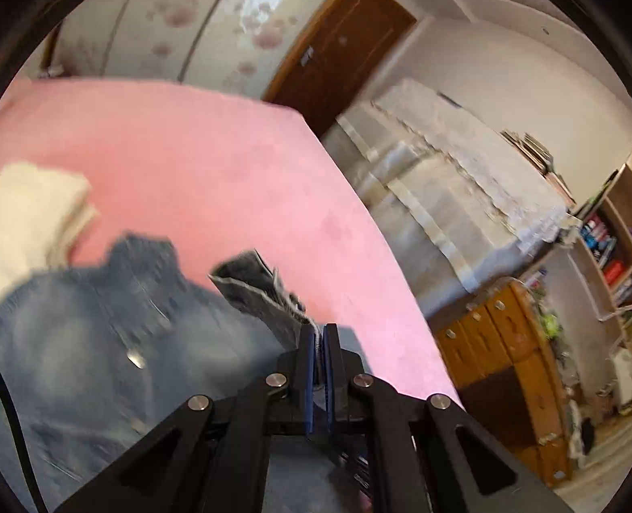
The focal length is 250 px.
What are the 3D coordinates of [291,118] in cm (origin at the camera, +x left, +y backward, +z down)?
(12.7, -117.5, -73.1)

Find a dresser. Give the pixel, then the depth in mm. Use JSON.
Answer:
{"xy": [505, 359], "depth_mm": 849}

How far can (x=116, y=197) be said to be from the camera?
1.235ft

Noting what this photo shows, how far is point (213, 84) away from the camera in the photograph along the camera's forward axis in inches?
56.77

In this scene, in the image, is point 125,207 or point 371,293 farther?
point 371,293

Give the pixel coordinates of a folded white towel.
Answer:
[28, 213]

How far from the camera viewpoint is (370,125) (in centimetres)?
149.1

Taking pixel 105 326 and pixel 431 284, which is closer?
pixel 105 326

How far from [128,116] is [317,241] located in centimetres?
76.6

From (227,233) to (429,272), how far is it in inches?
37.49

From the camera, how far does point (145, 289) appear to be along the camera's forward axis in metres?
0.31

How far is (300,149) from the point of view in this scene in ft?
3.08

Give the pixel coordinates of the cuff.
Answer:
(266, 294)

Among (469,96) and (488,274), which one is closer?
(488,274)

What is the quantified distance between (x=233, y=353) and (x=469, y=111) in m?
1.86

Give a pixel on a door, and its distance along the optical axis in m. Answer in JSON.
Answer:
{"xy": [335, 64], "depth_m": 2.092}

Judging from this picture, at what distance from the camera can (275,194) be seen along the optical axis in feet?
2.11

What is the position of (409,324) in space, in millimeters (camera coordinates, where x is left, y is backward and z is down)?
(-238, -590, 170)

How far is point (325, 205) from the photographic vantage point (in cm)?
73.3

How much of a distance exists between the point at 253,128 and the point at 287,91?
1.84 m

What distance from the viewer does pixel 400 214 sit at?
1.19m
